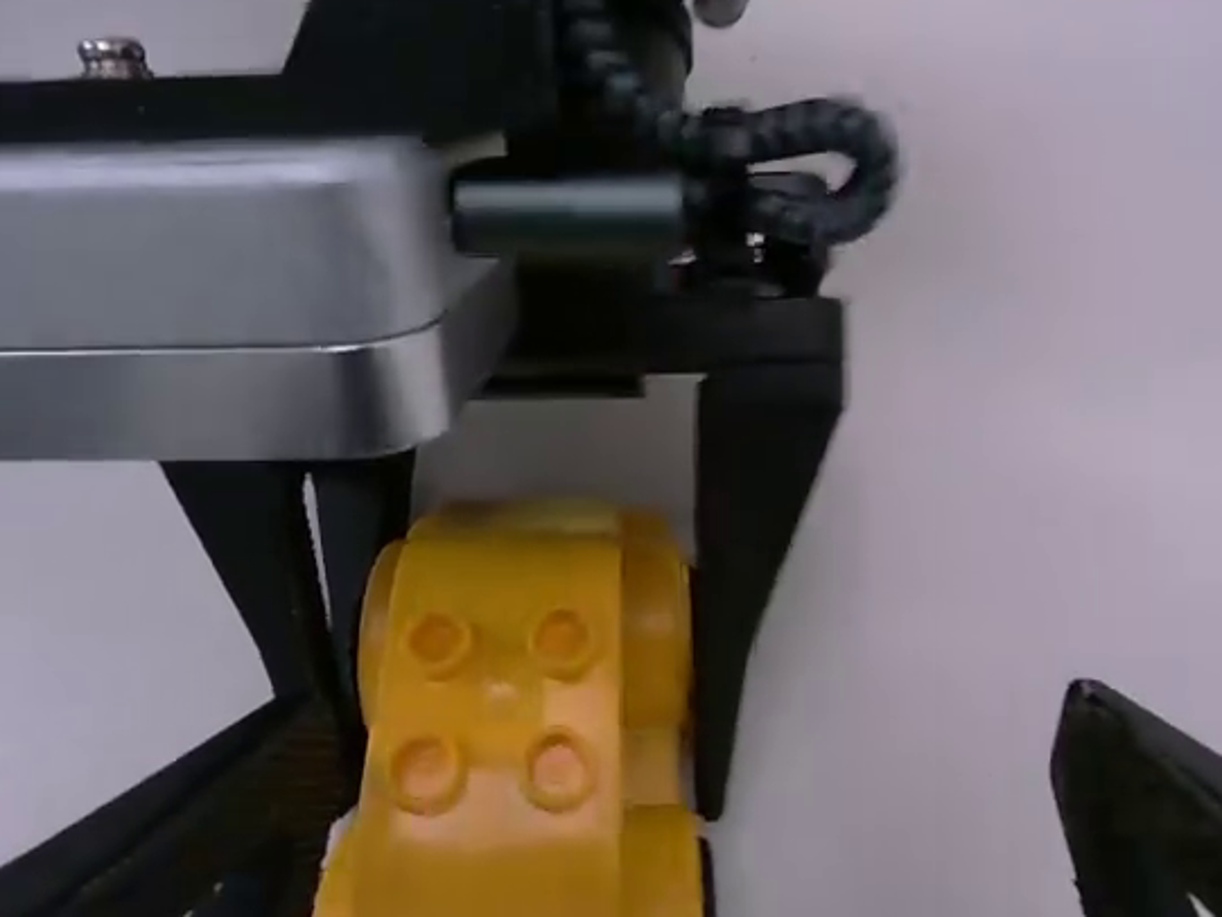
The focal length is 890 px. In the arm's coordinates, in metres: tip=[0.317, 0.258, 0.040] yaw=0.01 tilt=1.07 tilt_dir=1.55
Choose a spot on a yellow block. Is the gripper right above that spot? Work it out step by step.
Yellow block: at (525, 626)
Spot straight below the gripper: (680, 815)
Gap right in the image: about -0.022 m
Gap up in the image: about 0.019 m
Image right, in the arm's axes = (cos(yaw), sin(yaw)) = (cos(0.01), sin(0.01)) = (1.000, 0.010)
Image up, in the arm's axes = (-sin(yaw), cos(yaw)) = (-0.010, 1.000)
Move = gap right * image right + gap up * image up = -0.022 * (1.000, 0.010) + 0.019 * (-0.010, 1.000) = (-0.022, 0.019) m
Goal = tip + move = (0.317, 0.258) + (-0.022, 0.019) = (0.295, 0.277) m
Distance to move = sqrt((-0.022)^2 + 0.019^2) = 0.029 m
Lined up (within 0.02 m)? 0.029 >= 0.02, so no
